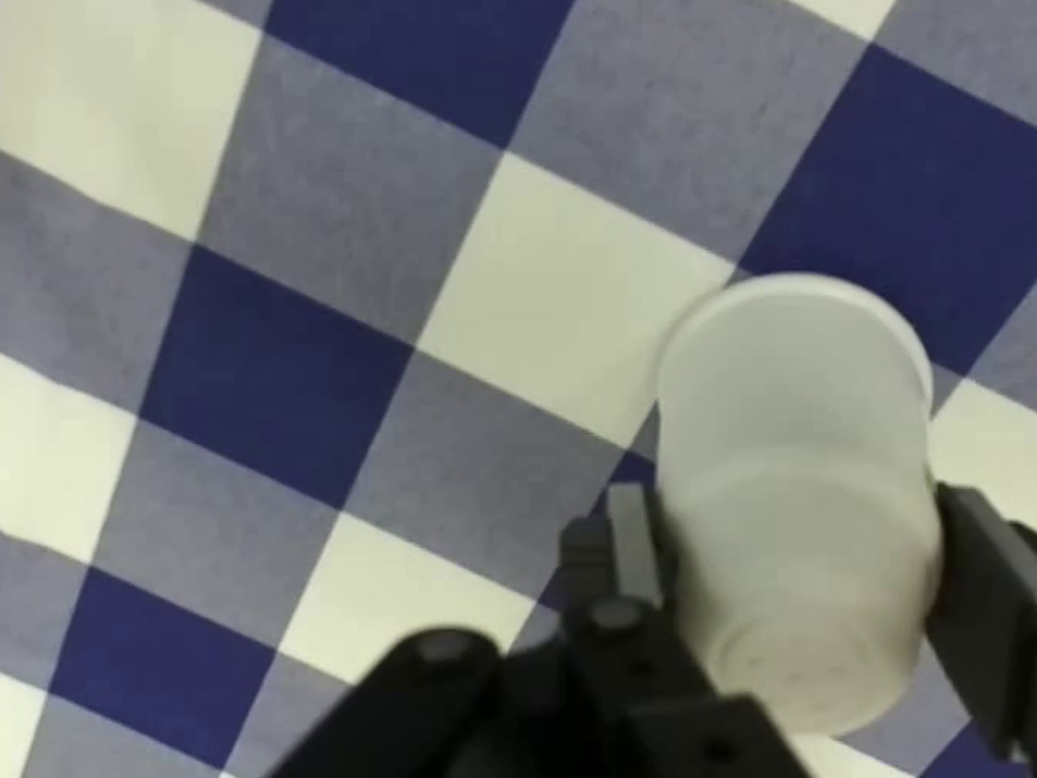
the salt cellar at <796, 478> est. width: 0.037m
